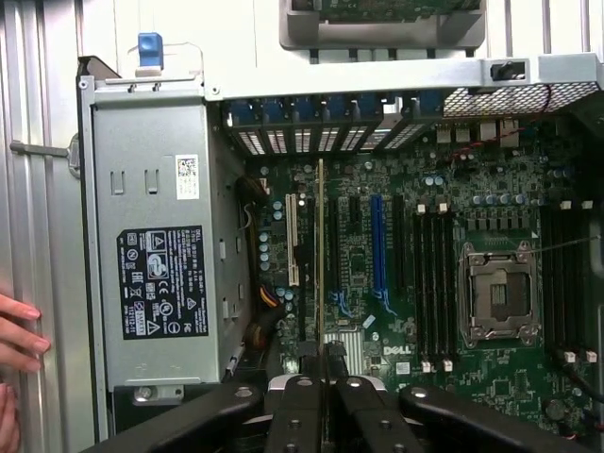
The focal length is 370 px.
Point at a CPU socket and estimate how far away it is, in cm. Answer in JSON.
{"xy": [497, 280], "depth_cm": 35.8}
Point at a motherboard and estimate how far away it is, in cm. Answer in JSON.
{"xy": [432, 273], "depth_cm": 36.0}
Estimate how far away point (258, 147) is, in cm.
32.0
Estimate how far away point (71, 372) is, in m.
0.38
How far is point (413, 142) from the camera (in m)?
0.36
